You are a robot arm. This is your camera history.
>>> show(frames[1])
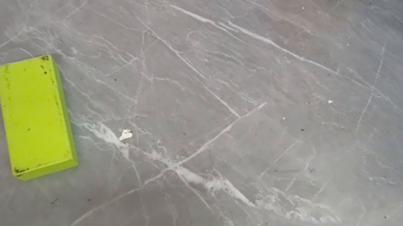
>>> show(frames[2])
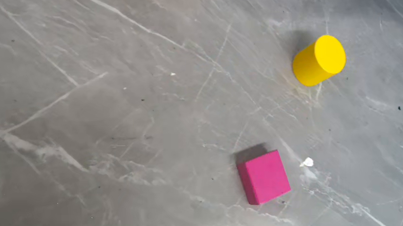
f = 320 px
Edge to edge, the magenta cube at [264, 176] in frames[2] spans 0.033 metres.
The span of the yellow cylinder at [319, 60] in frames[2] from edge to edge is 0.028 metres.
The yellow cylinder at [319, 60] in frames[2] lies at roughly 0.246 metres from the camera.
